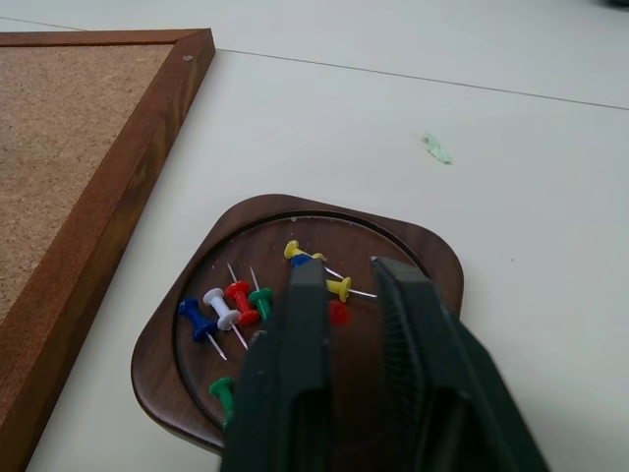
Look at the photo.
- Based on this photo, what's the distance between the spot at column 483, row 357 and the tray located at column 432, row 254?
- 76 mm
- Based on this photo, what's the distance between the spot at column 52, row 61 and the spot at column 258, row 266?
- 222 mm
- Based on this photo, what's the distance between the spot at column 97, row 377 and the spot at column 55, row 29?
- 317 mm
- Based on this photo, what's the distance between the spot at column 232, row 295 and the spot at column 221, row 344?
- 17 mm
